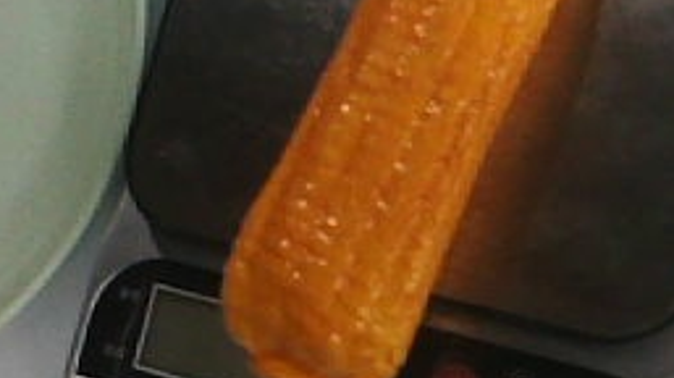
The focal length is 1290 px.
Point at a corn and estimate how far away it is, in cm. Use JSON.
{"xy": [344, 234], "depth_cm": 25.8}
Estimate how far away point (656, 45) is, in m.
0.29
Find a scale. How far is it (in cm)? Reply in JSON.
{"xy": [578, 297], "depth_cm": 28.1}
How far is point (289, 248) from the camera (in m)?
0.26
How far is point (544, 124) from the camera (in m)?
0.29
